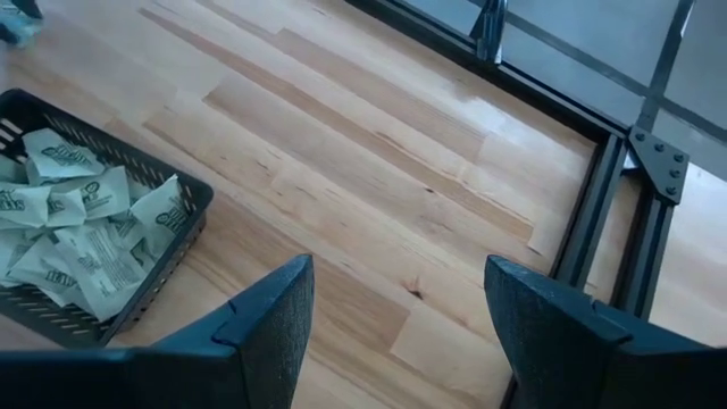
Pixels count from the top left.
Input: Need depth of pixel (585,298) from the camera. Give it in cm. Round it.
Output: 8 centimeters
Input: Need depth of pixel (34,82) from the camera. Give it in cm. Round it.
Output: 30 centimeters
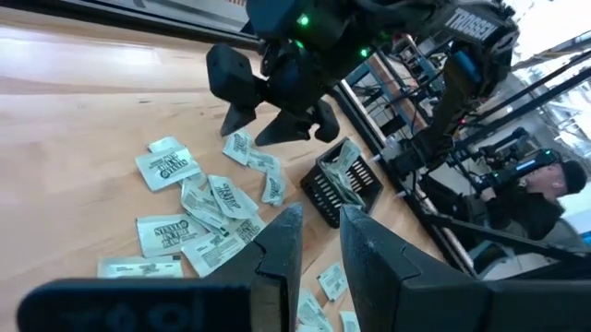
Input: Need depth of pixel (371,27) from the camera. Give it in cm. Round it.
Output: 27 centimeters
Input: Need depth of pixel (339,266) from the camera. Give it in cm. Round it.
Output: 41 centimeters
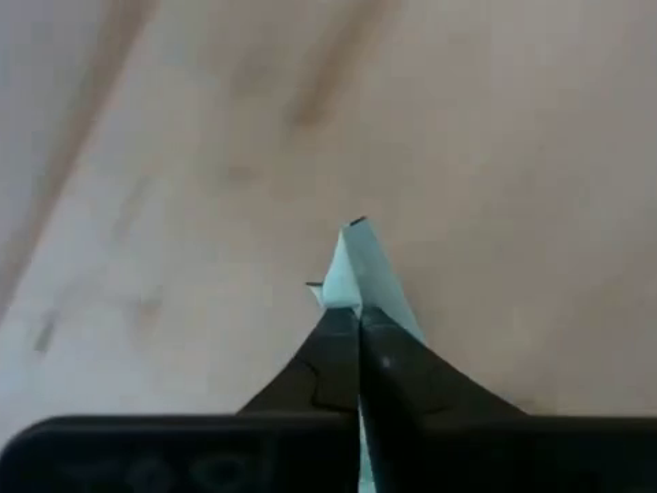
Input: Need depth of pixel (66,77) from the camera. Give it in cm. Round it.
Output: 9 centimeters
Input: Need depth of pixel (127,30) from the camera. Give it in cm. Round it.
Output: 9 centimeters
